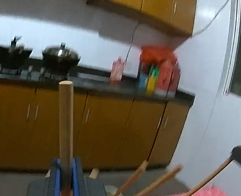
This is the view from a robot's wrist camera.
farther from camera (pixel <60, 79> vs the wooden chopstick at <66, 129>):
Pixel <60, 79>.
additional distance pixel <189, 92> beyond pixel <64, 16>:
0.39 metres.
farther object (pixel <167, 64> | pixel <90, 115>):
Pixel <167, 64>.
